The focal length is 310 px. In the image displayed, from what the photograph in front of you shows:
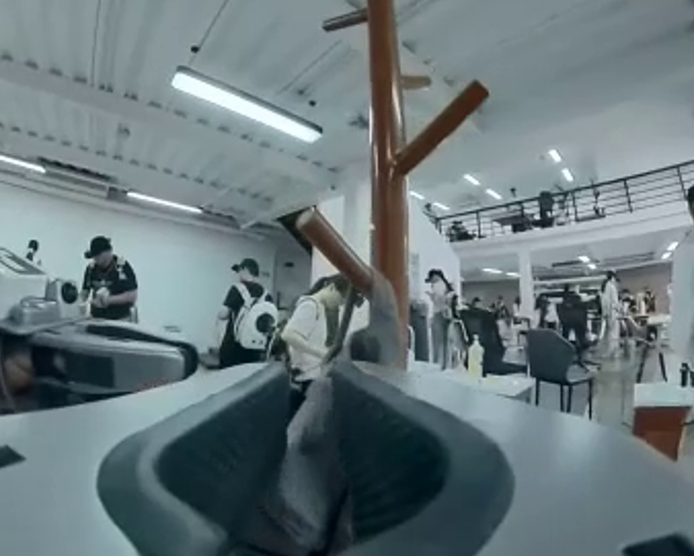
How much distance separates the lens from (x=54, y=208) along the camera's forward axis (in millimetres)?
2966

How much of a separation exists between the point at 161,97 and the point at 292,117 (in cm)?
131.3

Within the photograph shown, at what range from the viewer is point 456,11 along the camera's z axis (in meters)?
1.330

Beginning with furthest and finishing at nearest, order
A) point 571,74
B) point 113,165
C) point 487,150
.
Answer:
1. point 113,165
2. point 487,150
3. point 571,74

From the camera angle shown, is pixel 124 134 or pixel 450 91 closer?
pixel 450 91

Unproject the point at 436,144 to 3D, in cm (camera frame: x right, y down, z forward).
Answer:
(7.3, -10.3, 22.6)

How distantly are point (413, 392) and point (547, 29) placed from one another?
234.6 centimetres

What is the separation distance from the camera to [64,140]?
104.31 inches

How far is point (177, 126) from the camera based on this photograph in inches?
96.89

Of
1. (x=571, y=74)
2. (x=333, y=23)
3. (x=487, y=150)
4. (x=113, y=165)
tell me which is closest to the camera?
(x=333, y=23)

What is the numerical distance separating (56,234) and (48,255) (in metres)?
0.292

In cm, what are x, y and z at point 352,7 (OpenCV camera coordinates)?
(6.2, -149.1, 131.6)

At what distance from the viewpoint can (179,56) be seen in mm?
1640

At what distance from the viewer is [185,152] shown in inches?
122.47

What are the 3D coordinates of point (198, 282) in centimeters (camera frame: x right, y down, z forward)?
(-198.1, 10.9, 391.6)

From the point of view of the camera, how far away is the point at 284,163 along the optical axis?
3256 mm

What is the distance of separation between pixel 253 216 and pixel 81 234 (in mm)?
2343

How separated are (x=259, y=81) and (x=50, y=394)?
2.473 meters

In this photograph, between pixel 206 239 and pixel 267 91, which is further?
pixel 206 239

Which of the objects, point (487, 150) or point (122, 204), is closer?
point (487, 150)

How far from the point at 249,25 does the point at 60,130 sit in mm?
2889

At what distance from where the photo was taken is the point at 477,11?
4.299 feet

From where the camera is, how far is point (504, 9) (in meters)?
1.274
